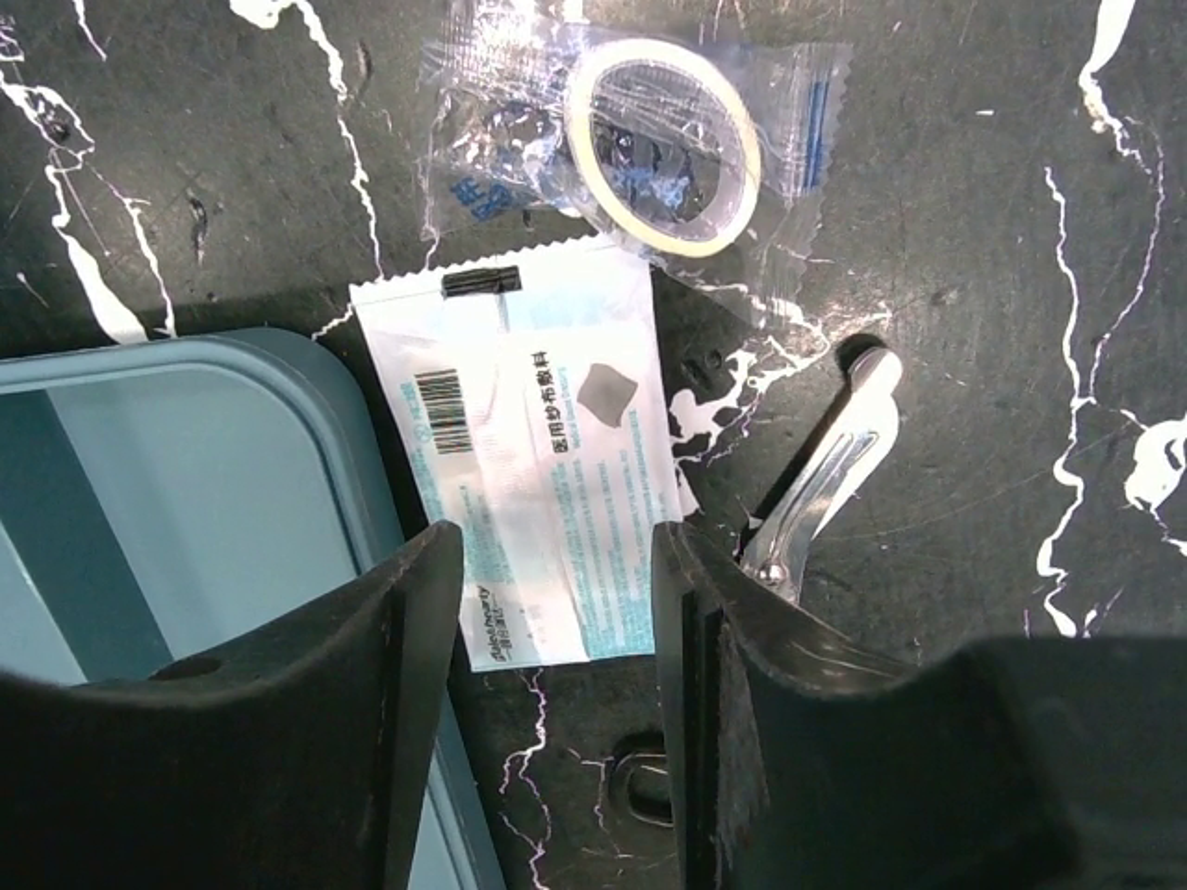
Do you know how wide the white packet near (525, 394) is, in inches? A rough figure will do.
Width-wise, the white packet near (525, 394) comes in at 2 inches.
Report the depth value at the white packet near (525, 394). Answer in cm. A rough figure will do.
From the lens, the white packet near (525, 394) is about 15 centimetres away.
